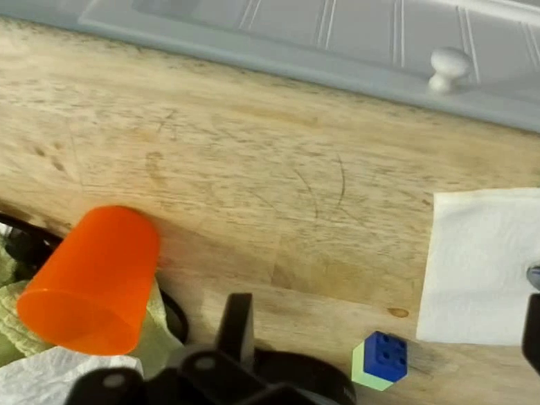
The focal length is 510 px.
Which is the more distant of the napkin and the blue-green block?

The blue-green block

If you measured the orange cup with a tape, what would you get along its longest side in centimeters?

Approx. 10.0 centimeters

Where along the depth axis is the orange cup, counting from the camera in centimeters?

Approx. 30.7 centimeters

